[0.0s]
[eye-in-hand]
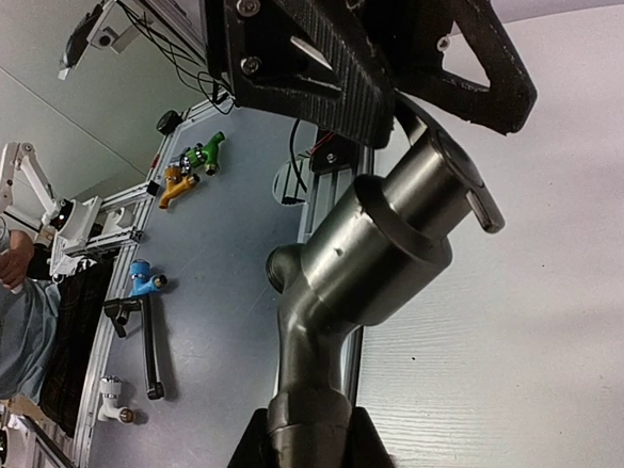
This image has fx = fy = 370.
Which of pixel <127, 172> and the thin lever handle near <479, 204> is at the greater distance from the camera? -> pixel <127, 172>
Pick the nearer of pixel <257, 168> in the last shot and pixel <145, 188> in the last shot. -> pixel <257, 168> in the last shot
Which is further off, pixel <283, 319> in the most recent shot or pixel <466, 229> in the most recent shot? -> pixel <466, 229> in the most recent shot
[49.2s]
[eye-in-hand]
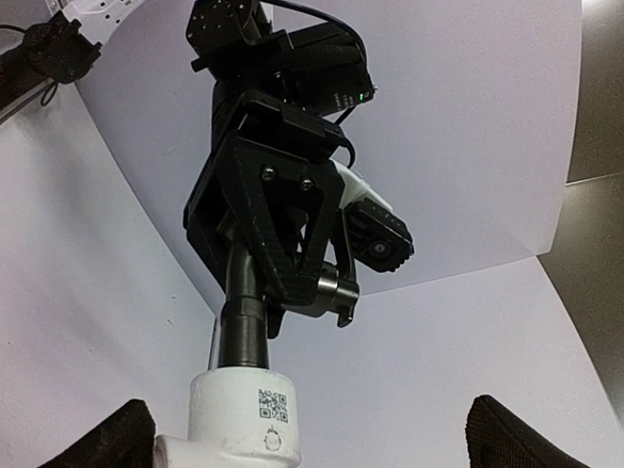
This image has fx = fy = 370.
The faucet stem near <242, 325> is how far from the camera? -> 132mm
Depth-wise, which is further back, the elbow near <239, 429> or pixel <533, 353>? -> pixel <533, 353>
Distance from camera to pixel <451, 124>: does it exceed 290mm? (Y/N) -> Y
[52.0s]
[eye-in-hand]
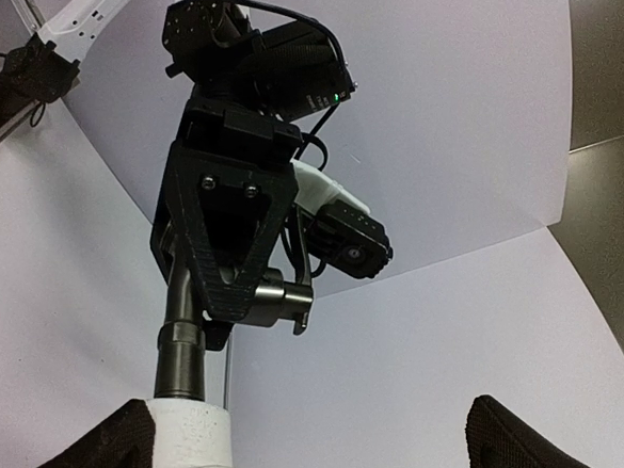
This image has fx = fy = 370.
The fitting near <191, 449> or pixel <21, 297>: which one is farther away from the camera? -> pixel <21, 297>
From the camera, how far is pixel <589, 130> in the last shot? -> 1070mm
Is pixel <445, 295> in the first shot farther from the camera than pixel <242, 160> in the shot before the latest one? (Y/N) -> Y
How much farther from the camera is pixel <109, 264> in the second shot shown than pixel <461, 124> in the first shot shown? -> 133mm
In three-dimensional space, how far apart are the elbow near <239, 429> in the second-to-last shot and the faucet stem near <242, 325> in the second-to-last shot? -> 44mm
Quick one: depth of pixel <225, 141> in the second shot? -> 169mm
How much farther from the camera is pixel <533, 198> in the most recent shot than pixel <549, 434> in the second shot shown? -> 226mm
